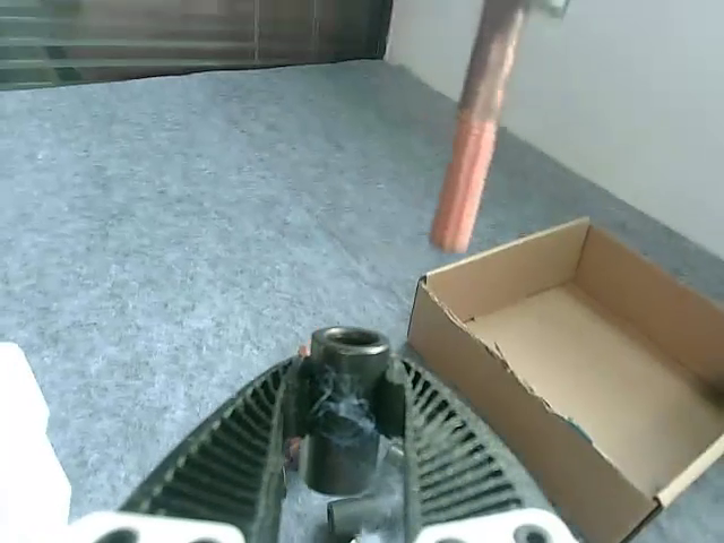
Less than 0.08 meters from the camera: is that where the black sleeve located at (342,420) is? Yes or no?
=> No.
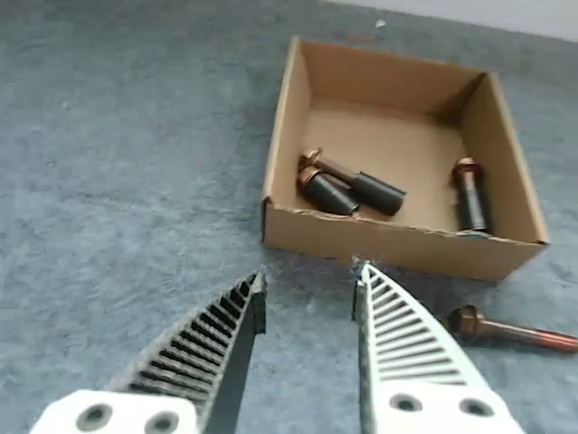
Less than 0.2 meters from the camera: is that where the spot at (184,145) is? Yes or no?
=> No.
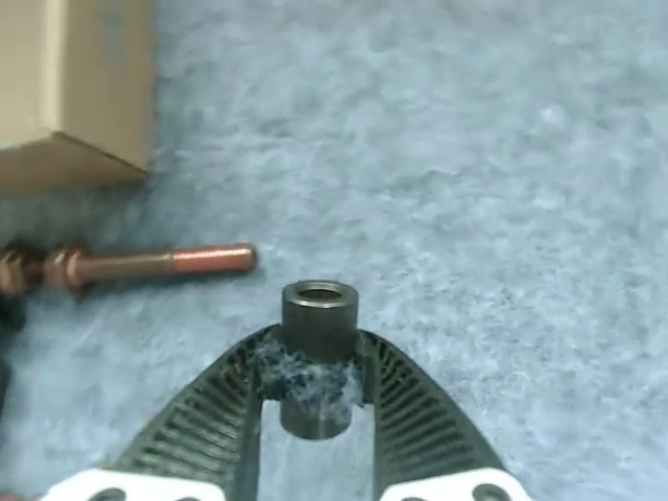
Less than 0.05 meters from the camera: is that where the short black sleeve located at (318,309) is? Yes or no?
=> No.
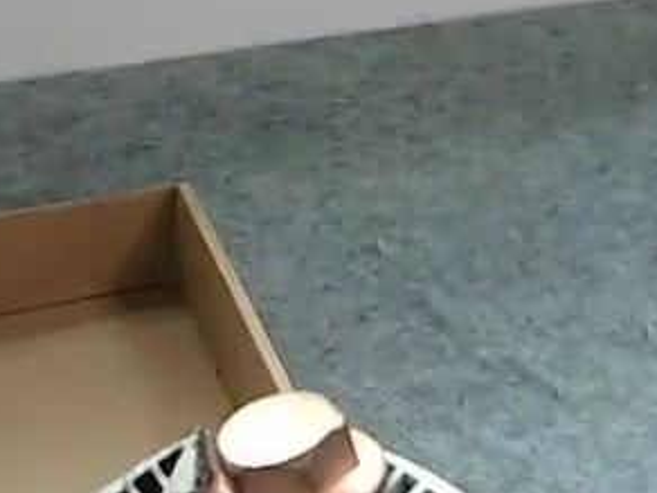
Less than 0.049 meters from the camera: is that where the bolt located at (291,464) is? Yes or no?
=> No.
